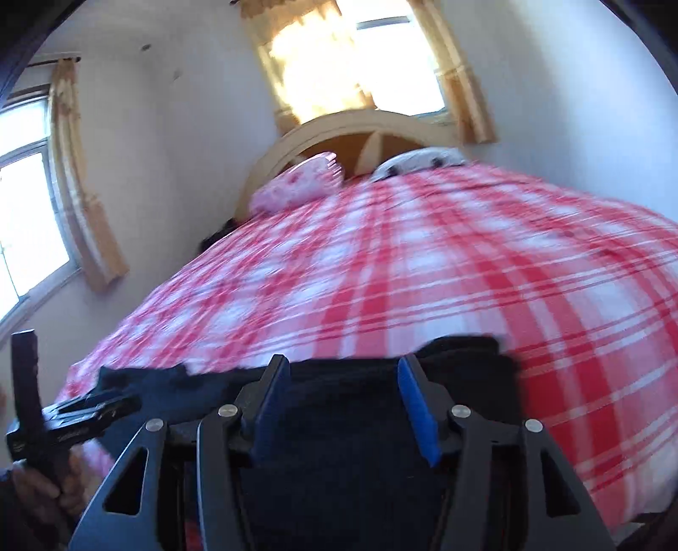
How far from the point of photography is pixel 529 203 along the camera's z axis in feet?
1.59

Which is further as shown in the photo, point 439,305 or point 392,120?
point 392,120

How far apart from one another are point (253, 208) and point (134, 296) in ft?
3.48

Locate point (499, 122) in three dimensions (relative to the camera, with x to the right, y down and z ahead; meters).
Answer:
(1.177, -1.266, 1.373)

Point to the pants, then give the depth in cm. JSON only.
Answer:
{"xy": [339, 424], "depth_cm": 15.5}

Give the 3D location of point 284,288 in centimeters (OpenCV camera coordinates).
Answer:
(-10.1, -0.6, 45.2)

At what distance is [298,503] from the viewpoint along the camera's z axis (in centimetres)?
11.4

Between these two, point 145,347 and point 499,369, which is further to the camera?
point 145,347

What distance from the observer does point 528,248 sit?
0.27 metres

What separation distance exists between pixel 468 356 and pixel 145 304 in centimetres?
93.1

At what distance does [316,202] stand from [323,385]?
4.198ft

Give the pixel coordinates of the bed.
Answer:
(395, 261)

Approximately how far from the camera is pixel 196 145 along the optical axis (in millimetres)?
1750

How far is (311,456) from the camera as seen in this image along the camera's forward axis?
13.9 cm

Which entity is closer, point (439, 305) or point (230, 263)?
point (439, 305)

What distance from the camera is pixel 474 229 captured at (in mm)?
437

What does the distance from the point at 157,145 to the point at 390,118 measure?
80.08 inches

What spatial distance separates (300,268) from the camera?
0.52 meters

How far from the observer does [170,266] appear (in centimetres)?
177.1
